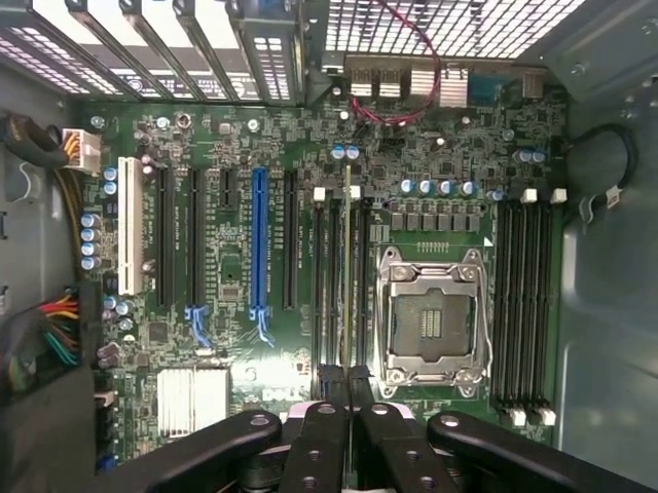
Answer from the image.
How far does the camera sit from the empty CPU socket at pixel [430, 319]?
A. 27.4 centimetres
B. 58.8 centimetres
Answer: A
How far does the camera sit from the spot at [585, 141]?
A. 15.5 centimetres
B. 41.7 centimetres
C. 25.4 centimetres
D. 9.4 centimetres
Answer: C
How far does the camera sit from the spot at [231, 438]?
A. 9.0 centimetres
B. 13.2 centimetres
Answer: A
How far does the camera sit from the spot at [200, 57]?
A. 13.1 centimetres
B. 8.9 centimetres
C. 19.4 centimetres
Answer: C
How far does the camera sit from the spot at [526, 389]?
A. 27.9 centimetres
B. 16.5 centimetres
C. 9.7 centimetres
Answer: A
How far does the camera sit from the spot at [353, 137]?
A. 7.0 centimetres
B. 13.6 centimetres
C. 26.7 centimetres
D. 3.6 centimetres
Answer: C
